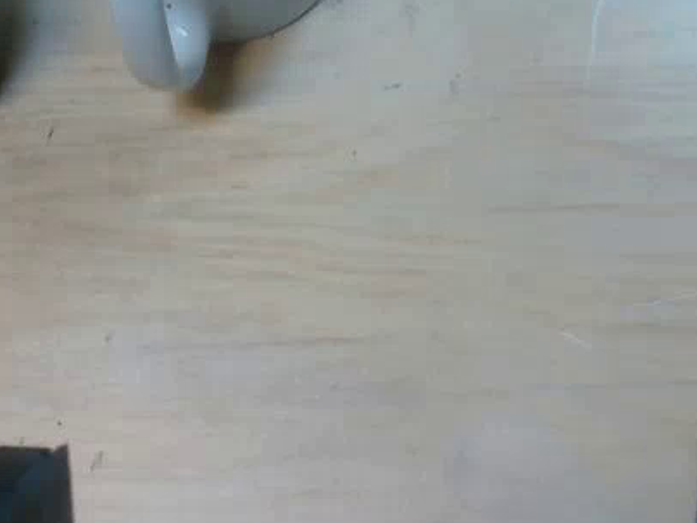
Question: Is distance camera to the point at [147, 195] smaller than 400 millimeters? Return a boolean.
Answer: true

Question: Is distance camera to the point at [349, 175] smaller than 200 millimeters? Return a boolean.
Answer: false

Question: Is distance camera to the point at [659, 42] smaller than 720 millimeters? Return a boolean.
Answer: true

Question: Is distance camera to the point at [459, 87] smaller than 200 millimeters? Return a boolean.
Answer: false

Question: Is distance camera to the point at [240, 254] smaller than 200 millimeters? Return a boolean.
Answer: false

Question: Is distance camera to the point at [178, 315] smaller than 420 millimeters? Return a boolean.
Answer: true

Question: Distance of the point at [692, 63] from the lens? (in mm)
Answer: 353

